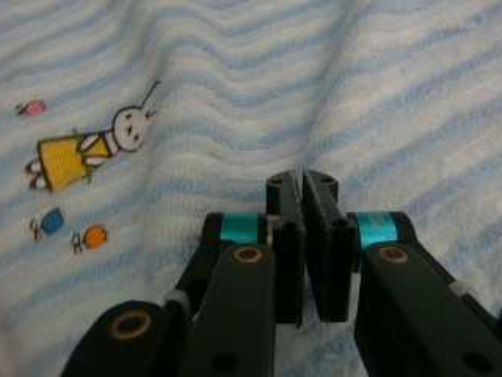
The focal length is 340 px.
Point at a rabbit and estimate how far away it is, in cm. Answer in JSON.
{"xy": [72, 154], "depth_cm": 15.4}
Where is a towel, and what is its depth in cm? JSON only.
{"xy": [123, 109], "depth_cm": 16.1}
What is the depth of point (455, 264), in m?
0.129
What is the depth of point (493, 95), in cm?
15.0
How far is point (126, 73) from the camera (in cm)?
16.8
